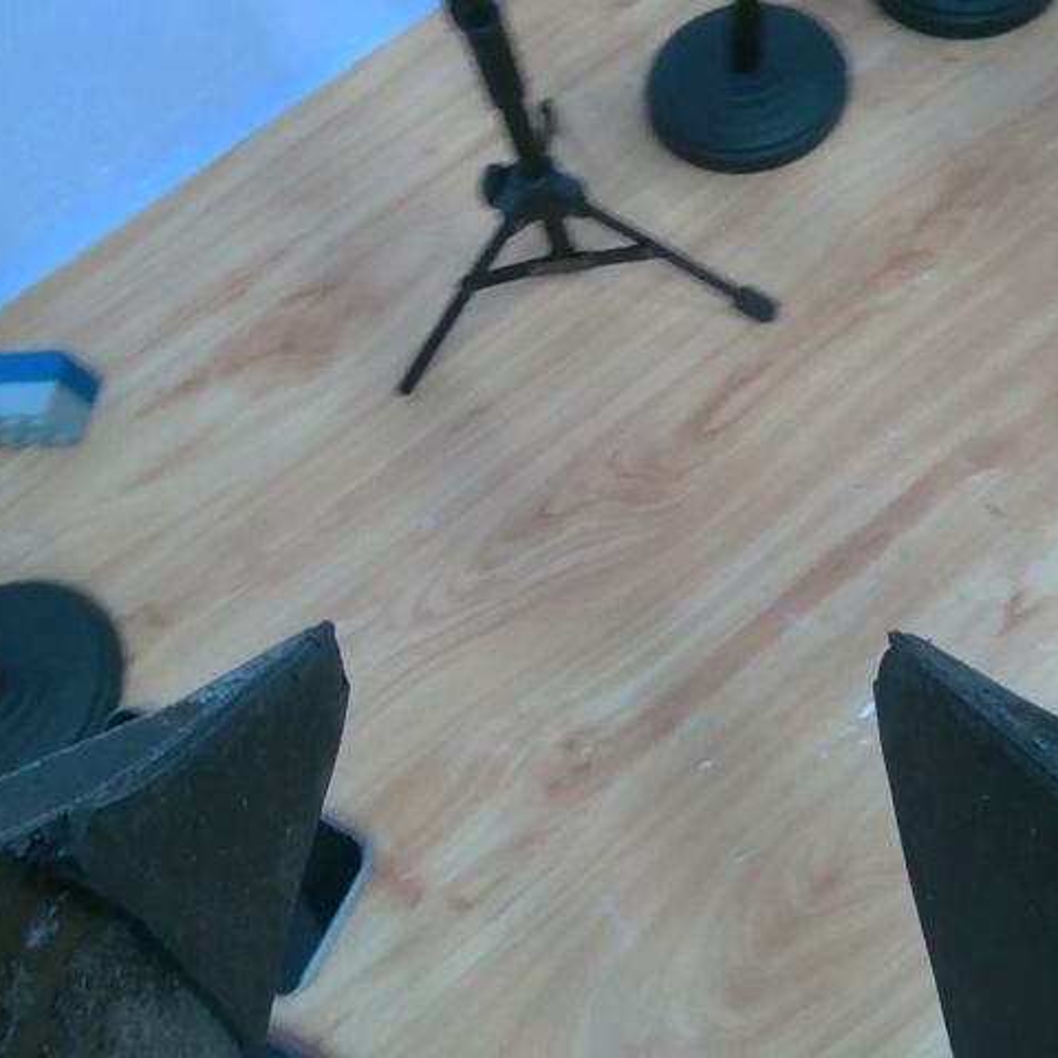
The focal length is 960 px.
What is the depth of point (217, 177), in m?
0.570
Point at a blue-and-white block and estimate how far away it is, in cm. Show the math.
Pixel: (20, 395)
Endpoints: (20, 353), (20, 446)
Size in the image = 446 − 353 = 93 px
Physical size ≈ 4.9 cm
Distance from the camera = focal length × physical size ÷ size in the image = 960 × 4.9 ÷ 93 = 50.6 cm
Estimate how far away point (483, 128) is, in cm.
55.0
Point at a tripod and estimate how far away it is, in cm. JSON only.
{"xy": [534, 192], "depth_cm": 43.0}
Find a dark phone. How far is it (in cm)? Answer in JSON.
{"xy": [338, 849], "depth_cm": 40.0}
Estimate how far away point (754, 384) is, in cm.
45.9
